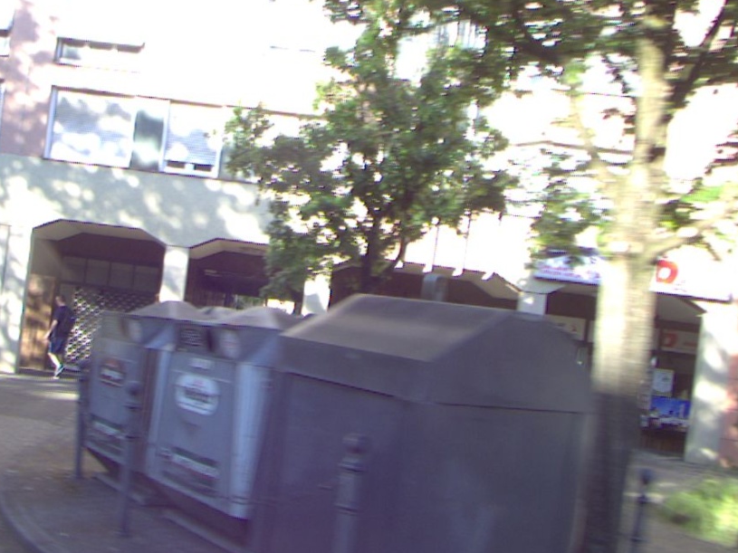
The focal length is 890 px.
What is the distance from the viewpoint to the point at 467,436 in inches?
194

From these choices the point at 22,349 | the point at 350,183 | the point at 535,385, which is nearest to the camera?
the point at 535,385

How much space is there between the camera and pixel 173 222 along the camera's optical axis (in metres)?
19.3

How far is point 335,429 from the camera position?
16.5 feet

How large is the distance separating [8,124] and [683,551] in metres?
16.0

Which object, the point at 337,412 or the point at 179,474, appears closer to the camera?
the point at 337,412

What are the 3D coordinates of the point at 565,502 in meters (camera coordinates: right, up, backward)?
(1.15, -1.31, -5.57)

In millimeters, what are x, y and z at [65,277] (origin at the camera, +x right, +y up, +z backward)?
(-7652, 19, -21713)

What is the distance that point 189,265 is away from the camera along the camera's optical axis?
21753 millimetres

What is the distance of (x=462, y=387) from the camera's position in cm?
480

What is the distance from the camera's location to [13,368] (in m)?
18.8

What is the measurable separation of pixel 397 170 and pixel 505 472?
8.54 meters

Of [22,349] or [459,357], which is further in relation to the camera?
[22,349]

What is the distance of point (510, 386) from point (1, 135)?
17.0m

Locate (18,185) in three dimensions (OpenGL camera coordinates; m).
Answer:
(-7.76, 1.98, -19.05)

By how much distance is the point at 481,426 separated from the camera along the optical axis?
4956mm

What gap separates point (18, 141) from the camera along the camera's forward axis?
19146 millimetres

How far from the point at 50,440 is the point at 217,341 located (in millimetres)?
4842

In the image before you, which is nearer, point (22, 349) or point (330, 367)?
point (330, 367)

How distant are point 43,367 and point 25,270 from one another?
3298 mm

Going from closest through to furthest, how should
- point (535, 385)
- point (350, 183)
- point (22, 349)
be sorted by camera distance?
point (535, 385) → point (350, 183) → point (22, 349)

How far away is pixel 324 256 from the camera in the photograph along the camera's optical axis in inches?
551

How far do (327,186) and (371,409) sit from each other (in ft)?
30.0
